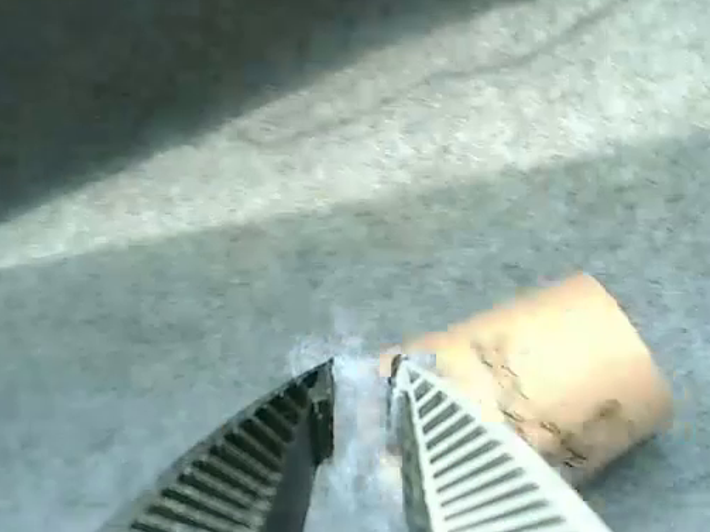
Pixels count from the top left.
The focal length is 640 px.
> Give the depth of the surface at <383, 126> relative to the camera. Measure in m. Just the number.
0.260
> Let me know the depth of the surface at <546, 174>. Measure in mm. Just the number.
236
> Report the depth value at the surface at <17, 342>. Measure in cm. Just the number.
32.2
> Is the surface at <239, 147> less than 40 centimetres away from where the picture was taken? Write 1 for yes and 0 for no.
1
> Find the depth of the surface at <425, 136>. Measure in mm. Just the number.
253
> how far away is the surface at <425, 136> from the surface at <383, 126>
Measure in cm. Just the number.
1.8
